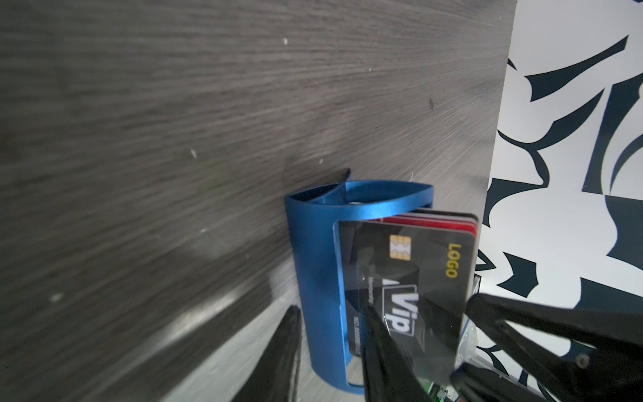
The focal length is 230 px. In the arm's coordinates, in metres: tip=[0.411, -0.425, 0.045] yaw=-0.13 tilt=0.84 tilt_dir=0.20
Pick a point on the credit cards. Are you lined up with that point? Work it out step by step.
Credit cards: at (410, 264)
Spot straight below the gripper: (313, 315)
Offset right in the picture ≈ 0.024 m
Offset up in the picture ≈ 0.025 m
Picture right, in the arm's axes = (cos(yaw), sin(yaw)) = (cos(-0.13), sin(-0.13)) = (0.992, -0.130)
Picture up, in the arm's axes = (-sin(yaw), cos(yaw)) = (0.130, 0.992)
Move = offset right × picture right + offset up × picture up = 0.024 × (0.992, -0.130) + 0.025 × (0.130, 0.992) = (0.027, 0.022) m
Goal = tip + move = (0.411, -0.425) + (0.027, 0.022) = (0.438, -0.403) m
Length of the move = √(0.027² + 0.022²) = 0.035 m
Lined up (within 0.02 m)? 0.035 ≥ 0.02, so no
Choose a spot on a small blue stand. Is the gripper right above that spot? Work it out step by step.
Small blue stand: at (313, 261)
Spot straight below the gripper: (313, 315)
Offset right in the picture ≈ 0.000 m
Offset up in the picture ≈ 0.025 m
Picture right, in the arm's axes = (cos(yaw), sin(yaw)) = (cos(-0.13), sin(-0.13)) = (0.992, -0.130)
Picture up, in the arm's axes = (-sin(yaw), cos(yaw)) = (0.130, 0.992)
Move = offset right × picture right + offset up × picture up = 0.000 × (0.992, -0.130) + 0.025 × (0.130, 0.992) = (0.003, 0.025) m
Goal = tip + move = (0.411, -0.425) + (0.003, 0.025) = (0.414, -0.400) m
Length of the move = √(0.003² + 0.025²) = 0.025 m
Lined up (within 0.02 m)? 0.025 ≥ 0.02, so no
